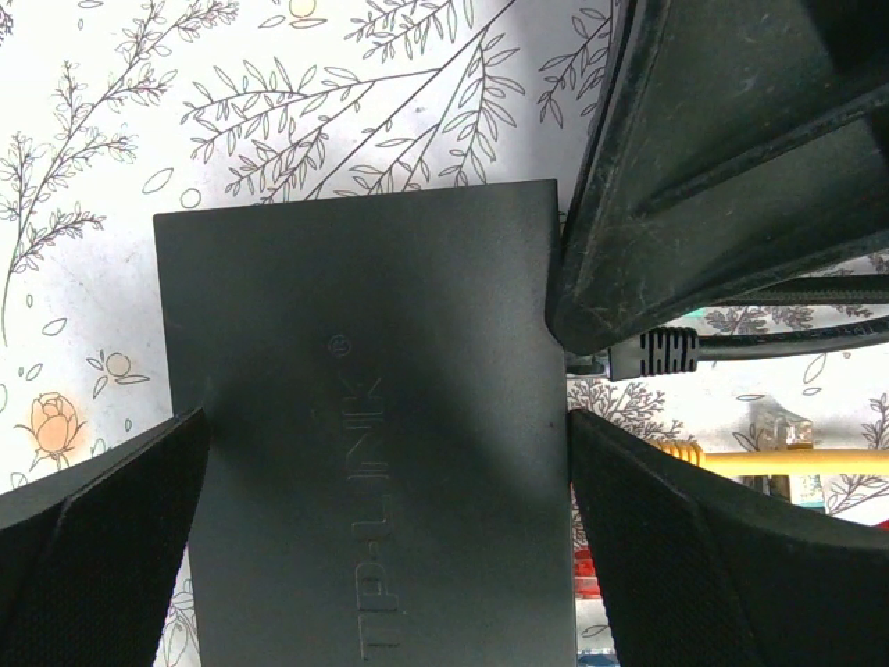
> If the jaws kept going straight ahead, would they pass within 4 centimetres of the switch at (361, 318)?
Yes
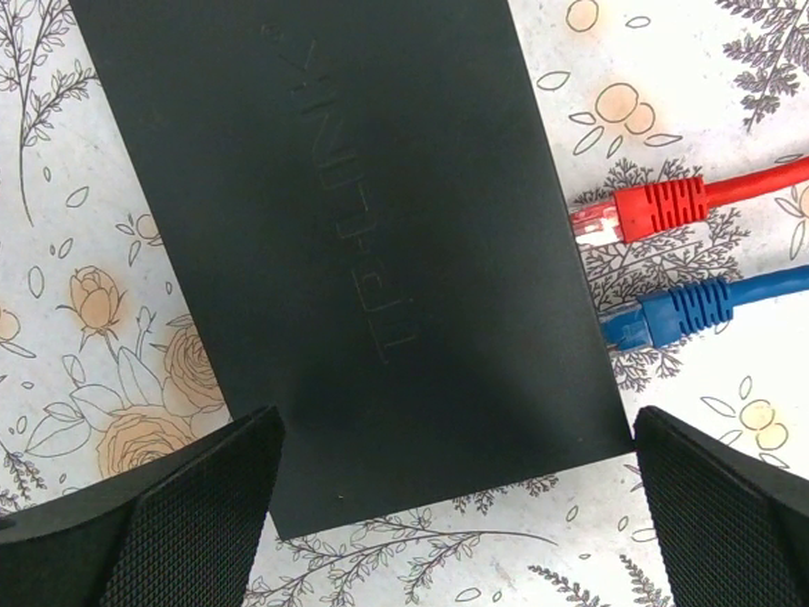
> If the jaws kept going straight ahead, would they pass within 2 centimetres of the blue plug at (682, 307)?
No
